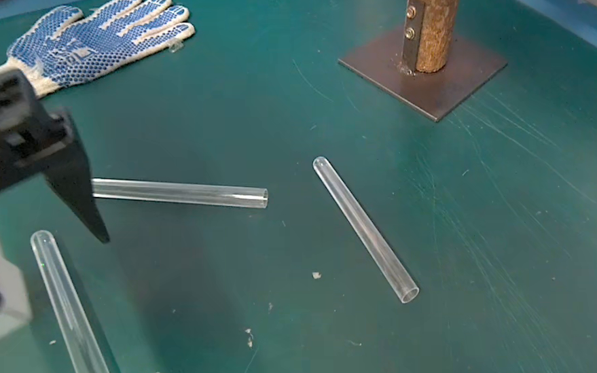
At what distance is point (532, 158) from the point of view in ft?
1.35

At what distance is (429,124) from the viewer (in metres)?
0.46

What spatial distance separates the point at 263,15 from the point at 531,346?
502 millimetres

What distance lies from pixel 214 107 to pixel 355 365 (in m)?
0.30

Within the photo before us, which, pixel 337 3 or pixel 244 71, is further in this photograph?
pixel 337 3

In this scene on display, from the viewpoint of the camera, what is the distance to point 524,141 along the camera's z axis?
1.411 feet

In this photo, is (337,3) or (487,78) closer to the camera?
(487,78)

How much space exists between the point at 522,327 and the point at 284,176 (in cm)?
23.5

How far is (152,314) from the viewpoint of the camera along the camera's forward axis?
13.79 inches

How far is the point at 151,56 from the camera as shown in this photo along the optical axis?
1.886 feet

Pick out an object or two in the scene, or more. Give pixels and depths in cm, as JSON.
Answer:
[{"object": "green tabletop", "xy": [559, 209], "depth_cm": 36.9}]

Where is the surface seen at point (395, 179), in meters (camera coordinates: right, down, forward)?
(0.092, -0.007, 0.413)

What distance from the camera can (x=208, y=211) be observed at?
16.08 inches

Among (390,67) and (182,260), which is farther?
(390,67)

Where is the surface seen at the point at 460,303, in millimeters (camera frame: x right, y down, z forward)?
(121, 81, 323)

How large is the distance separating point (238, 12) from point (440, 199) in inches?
15.18

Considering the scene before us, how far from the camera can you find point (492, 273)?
13.23 inches

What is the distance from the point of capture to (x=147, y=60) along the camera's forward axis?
569mm
